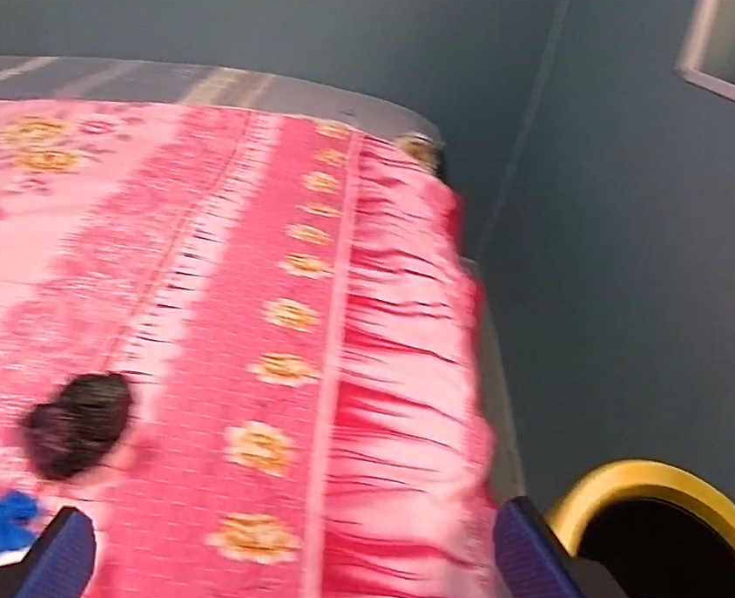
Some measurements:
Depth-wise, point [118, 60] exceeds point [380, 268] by thirty-six inches.
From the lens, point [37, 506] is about eleven inches away.
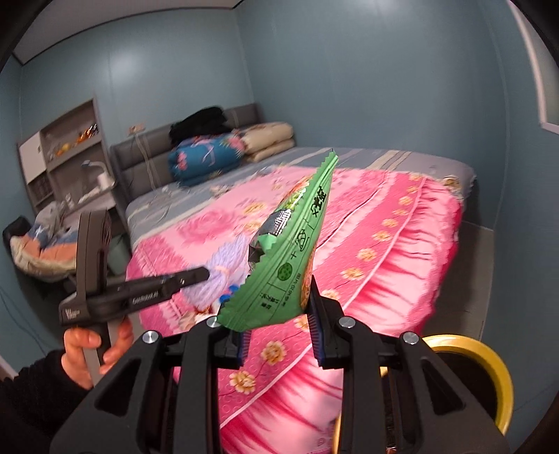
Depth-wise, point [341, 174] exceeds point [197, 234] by seven inches.
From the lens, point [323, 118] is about seventy-three inches away.
